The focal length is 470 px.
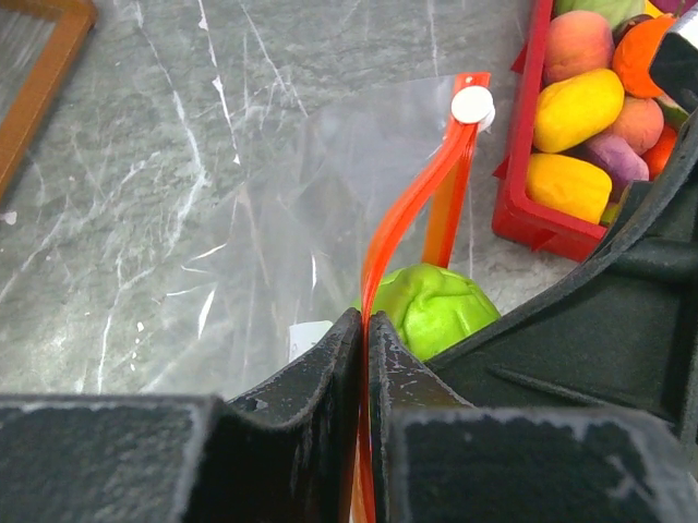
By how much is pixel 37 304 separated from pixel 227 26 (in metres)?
0.31

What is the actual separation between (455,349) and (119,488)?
11.6 centimetres

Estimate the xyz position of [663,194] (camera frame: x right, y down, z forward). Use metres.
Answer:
(0.075, -0.016, 0.107)

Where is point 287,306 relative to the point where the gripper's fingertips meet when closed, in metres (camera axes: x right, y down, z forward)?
(-0.055, 0.019, 0.245)

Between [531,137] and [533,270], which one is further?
[533,270]

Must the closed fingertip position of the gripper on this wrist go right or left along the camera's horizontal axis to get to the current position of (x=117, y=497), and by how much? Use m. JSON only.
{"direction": "left", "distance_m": 0.021}

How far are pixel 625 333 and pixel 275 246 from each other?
323mm

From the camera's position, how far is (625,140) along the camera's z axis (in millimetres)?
447

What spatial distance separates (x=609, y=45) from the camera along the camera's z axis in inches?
17.91

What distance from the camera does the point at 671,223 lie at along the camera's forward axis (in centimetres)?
11.4

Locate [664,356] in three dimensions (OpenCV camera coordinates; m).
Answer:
(0.082, 0.025, 0.115)

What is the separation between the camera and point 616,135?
17.16 inches

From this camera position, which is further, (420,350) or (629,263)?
(420,350)

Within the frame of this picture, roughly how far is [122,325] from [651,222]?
1.193 ft

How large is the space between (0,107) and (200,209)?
0.18 metres

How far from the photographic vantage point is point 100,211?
0.40m

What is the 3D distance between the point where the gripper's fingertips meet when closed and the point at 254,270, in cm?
26.5

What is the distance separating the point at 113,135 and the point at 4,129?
7.5cm

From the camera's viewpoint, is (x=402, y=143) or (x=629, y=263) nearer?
(x=629, y=263)

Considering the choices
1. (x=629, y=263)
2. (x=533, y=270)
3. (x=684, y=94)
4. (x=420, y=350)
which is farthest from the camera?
(x=533, y=270)

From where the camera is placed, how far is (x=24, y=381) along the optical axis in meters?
0.35

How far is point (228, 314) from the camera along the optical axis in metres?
0.39

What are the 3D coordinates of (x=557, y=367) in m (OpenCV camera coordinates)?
(0.058, 0.029, 0.126)

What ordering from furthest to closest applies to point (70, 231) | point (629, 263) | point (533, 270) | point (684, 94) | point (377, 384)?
point (533, 270)
point (70, 231)
point (684, 94)
point (629, 263)
point (377, 384)

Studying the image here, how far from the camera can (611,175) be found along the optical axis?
1.375 feet

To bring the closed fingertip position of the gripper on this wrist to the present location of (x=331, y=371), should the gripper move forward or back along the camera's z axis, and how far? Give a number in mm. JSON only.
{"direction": "back", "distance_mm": 55}

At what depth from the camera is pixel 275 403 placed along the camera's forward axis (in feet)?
0.26
